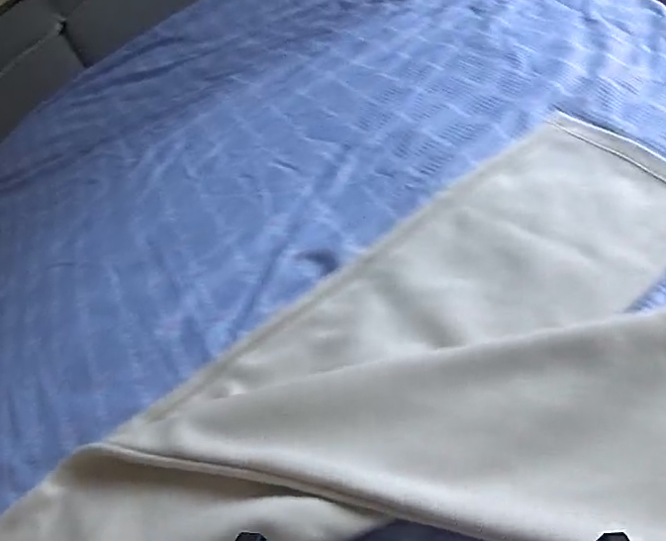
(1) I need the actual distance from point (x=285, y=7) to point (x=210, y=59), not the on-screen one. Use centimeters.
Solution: 22.0 cm
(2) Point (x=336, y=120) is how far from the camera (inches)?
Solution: 32.3 in
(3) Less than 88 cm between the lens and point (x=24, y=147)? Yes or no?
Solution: no
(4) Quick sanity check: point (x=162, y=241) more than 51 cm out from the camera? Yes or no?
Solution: yes
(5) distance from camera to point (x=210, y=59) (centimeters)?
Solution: 127.9 cm
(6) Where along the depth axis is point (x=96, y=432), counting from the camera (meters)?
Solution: 0.576 m
